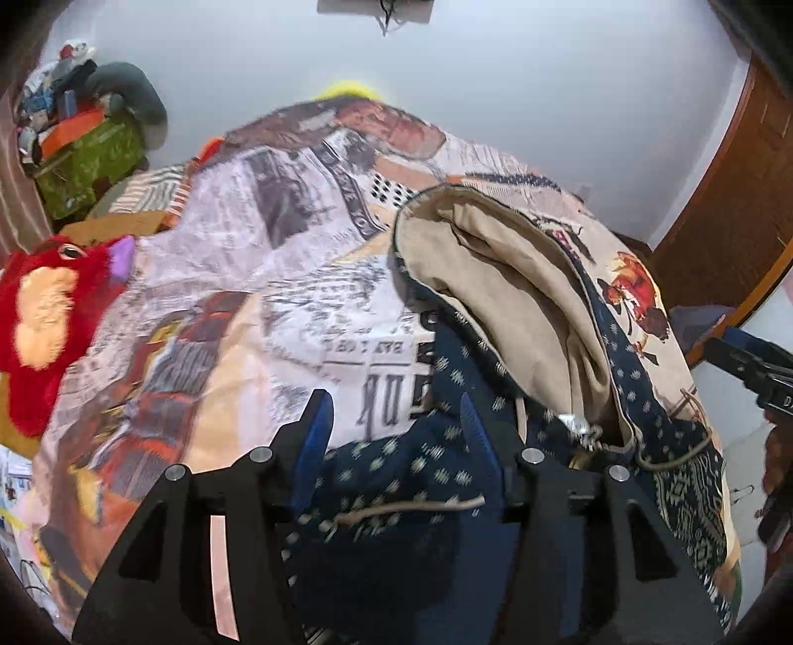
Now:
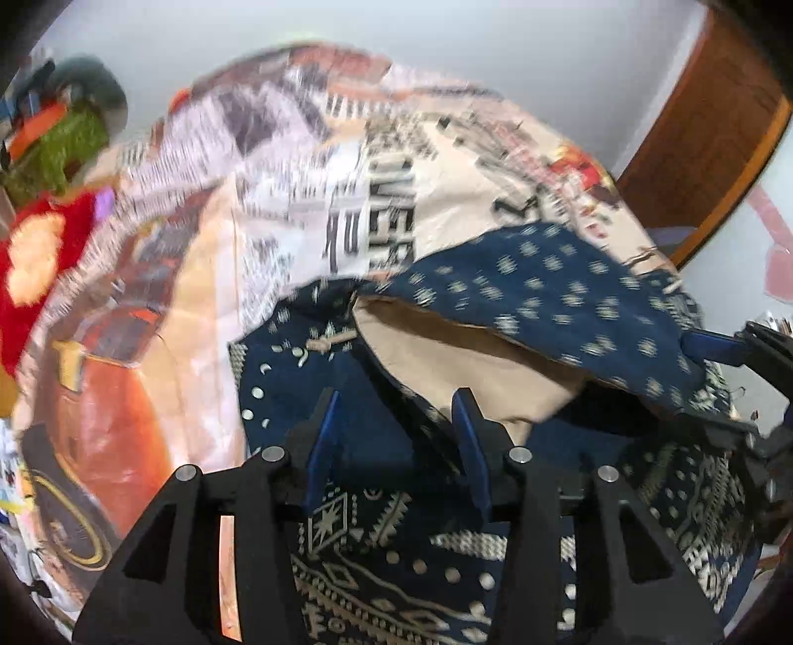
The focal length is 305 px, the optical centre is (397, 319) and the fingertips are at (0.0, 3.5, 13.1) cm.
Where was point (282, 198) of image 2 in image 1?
[315, 345]
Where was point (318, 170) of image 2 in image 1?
[359, 309]
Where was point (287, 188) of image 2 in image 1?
[321, 330]
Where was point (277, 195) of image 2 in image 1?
[310, 340]
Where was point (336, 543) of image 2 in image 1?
out of view
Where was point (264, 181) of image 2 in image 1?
[295, 310]
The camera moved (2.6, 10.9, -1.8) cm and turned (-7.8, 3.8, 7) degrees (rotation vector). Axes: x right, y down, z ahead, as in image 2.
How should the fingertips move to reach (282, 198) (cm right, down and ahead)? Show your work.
Same point in image 1: (315, 345)
Lens distortion: too large to triangulate
Depth ≈ 25.2 cm
Right of the camera ≈ -10.6 cm
Down from the camera ≈ -11.2 cm
Offset = (right, down, depth) - fingertips = (-10.6, -11.2, 25.2) - (0.0, 3.5, 13.1) = (-10.6, -14.7, 12.1) cm
Would closing now pinch that exact spot? no
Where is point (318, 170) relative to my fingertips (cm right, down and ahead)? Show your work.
Same point in image 1: (359, 309)
Lens distortion: too large to triangulate
Depth ≈ 26.9 cm
Right of the camera ≈ -7.8 cm
Down from the camera ≈ -14.7 cm
Offset = (right, down, depth) - fingertips = (-7.8, -14.7, 26.9) - (0.0, 3.5, 13.1) = (-7.8, -18.2, 13.8) cm
Would closing now pinch that exact spot? no
